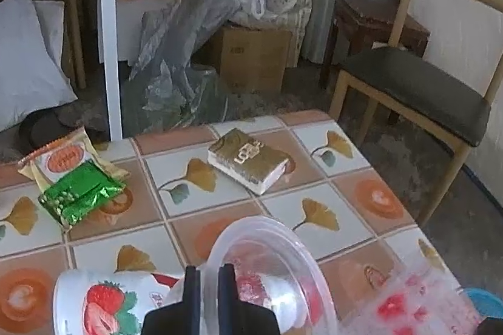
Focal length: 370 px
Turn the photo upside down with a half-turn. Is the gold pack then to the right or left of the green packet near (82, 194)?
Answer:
left
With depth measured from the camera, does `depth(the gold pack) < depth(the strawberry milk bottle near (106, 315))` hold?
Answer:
no
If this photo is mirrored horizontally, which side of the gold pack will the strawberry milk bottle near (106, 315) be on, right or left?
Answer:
right
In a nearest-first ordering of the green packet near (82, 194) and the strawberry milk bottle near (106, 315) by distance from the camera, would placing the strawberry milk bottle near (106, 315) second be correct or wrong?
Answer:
wrong
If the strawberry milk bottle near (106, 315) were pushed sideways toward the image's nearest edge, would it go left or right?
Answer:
left
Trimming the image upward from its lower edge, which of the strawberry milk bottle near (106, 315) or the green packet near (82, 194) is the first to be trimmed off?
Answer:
the strawberry milk bottle
